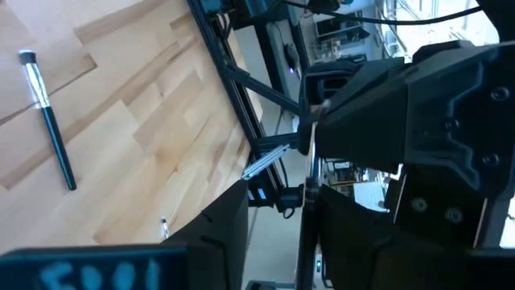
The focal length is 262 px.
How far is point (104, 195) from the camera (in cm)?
29.2
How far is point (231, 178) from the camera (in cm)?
59.2
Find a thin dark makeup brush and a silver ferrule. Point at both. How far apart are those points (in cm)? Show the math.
Thin dark makeup brush: at (315, 166), depth ≈ 9.6 cm
Silver ferrule: at (36, 85), depth ≈ 24.0 cm
Offset in the image plane ≈ 23.8 cm
Depth offset = 24.0 - 9.6 = 14.4 cm
Straight-line distance = sqrt(offset in the image plane^2 + depth offset^2) = sqrt(23.8^2 + 14.4^2) = 27.8 cm
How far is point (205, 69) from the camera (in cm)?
53.8
